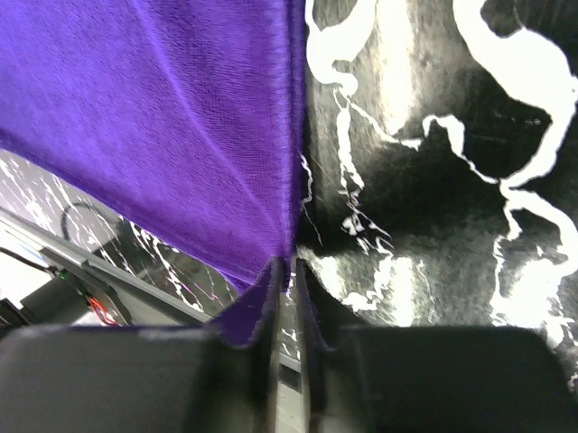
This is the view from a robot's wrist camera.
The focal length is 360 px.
**Question:** What's the depth to the purple cloth at (159, 104)? Spell it out.
**Answer:** Fifteen centimetres.

**Question:** Tell me which way, left or right, the TCP should go for the purple cloth at (159, 104).
**Answer:** Left.

